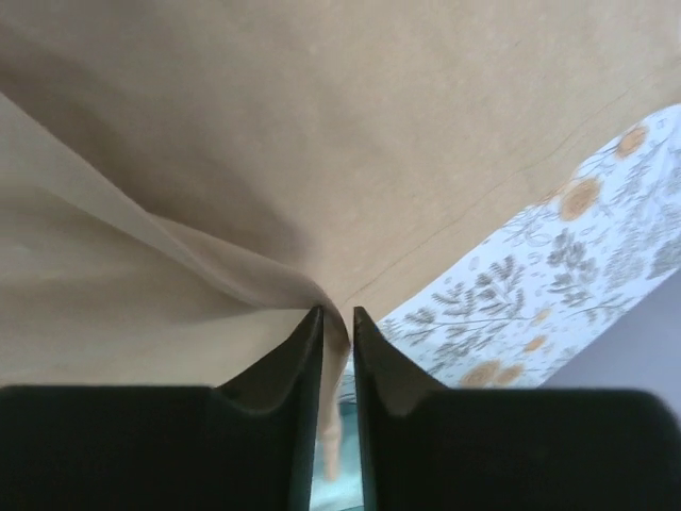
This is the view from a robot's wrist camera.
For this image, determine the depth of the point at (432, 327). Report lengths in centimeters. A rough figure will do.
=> About 26 cm
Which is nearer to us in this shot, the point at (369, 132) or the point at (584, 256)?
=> The point at (369, 132)
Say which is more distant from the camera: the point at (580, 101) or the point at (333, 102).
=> The point at (580, 101)
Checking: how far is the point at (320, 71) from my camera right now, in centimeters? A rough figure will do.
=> About 14 cm
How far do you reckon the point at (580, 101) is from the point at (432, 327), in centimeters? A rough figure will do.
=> About 14 cm
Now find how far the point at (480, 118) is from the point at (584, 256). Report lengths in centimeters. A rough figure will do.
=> About 16 cm
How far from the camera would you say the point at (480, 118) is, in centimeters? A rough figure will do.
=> About 17 cm
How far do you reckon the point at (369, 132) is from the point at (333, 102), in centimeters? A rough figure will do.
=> About 2 cm
